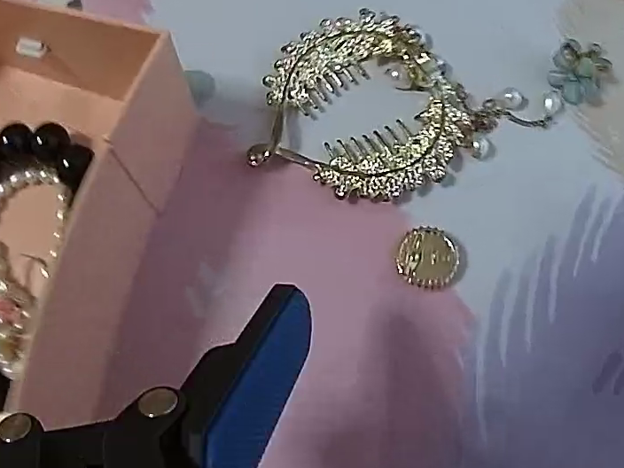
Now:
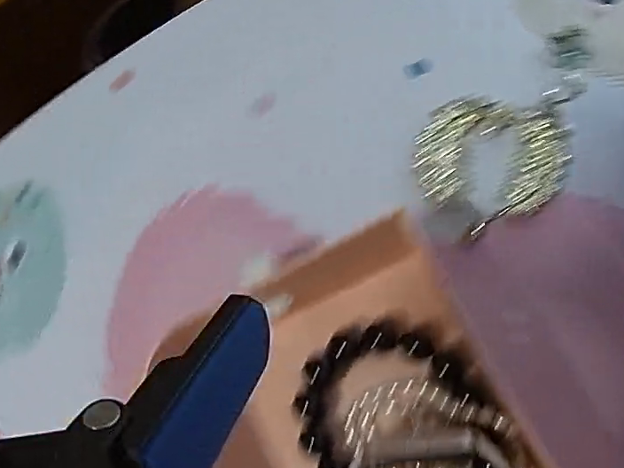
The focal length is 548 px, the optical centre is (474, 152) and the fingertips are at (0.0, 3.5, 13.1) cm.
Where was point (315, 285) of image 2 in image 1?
[71, 58]
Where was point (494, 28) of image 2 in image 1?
out of view
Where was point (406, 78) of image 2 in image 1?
out of view
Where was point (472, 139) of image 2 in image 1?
[371, 68]
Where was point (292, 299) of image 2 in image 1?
[45, 52]
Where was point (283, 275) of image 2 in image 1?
[41, 11]
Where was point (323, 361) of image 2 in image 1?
[22, 135]
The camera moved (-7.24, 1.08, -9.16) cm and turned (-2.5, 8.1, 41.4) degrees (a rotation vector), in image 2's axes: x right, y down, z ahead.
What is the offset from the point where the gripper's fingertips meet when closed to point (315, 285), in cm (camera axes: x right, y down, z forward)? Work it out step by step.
Match in image 1: (71, 58)
Lens distortion: too large to triangulate
Estimated depth ≈ 21.5 cm
Right of the camera ≈ -6.6 cm
Down from the camera ≈ 5.5 cm
From the fingertips = (right, down, depth) - fingertips = (-6.6, 5.5, 21.5) - (0.0, 3.5, 13.1) = (-6.6, 2.0, 8.4) cm
Between the fingers? no
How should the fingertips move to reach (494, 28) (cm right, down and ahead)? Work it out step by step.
Match in image 1: out of view, so can't triangulate
Estimated depth ≈ 31.2 cm
Right of the camera = (x - centre x) · depth / focal length = (494 - 474) · 31.2 / 548 = 1.1 cm
Down from the camera = (y - centre y) · depth / focal length = (28 - 152) · 31.2 / 548 = -7.1 cm
From the fingertips = (right, down, depth) - fingertips = (1.1, -7.1, 31.2) - (0.0, 3.5, 13.1) = (1.1, -10.6, 18.1) cm
Between the fingers? no
